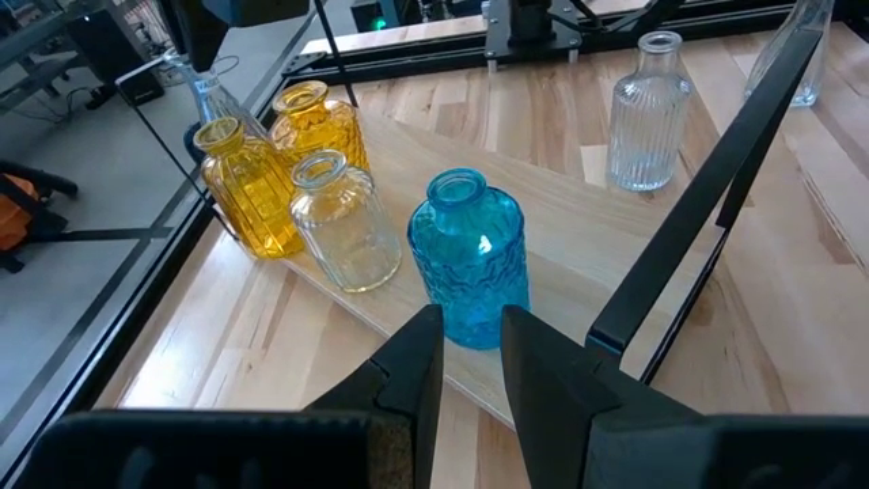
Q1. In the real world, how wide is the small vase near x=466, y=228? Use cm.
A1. ~5.8cm.

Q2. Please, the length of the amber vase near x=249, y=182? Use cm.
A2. ~11.6cm.

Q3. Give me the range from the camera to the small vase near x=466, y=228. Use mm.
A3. ~219mm.

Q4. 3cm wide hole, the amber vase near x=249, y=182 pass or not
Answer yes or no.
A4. No.

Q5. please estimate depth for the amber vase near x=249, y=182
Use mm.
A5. ~327mm.

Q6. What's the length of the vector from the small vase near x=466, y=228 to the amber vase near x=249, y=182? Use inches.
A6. ~7.6in.

